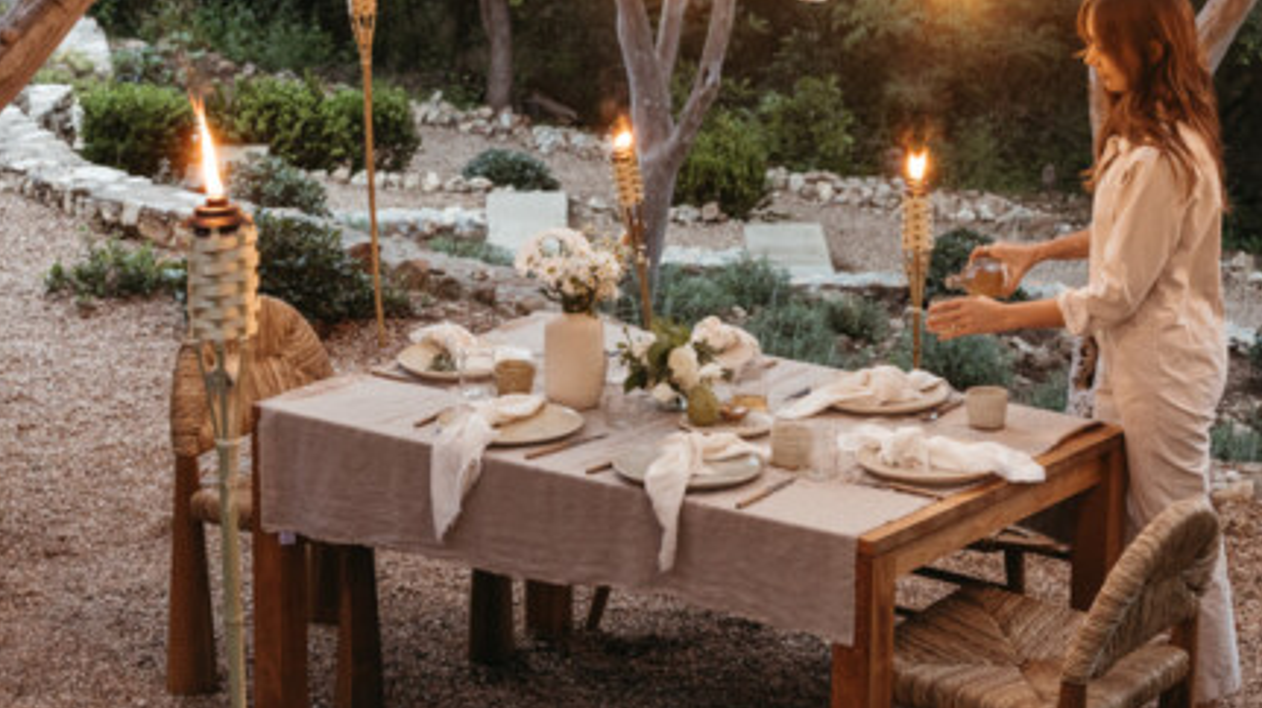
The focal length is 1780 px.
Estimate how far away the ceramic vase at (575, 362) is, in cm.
407.8
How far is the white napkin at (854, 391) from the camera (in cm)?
416.8
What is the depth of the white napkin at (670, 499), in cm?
354.4
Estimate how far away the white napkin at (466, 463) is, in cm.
370.9
